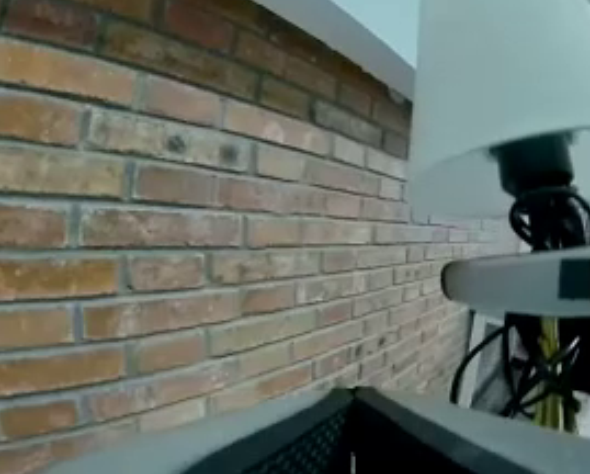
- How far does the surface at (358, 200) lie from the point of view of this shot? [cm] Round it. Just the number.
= 73
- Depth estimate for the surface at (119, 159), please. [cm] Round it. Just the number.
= 40
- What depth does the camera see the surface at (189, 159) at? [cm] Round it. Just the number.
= 46
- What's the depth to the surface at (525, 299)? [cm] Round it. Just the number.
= 13
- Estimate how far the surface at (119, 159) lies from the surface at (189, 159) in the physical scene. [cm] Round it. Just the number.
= 10
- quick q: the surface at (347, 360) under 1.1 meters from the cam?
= yep
